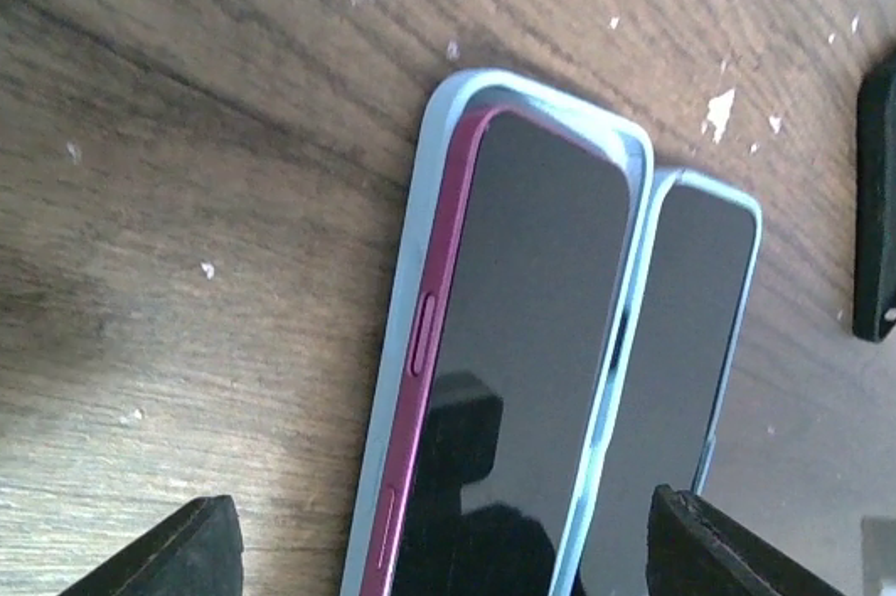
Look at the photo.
The along-axis distance from the fingertips to the phone @ <704, 226> works out to 5.1 inches.
The gripper is lined up with the phone @ <704, 226> once it moves 3.3 inches right and 0.1 inches up.
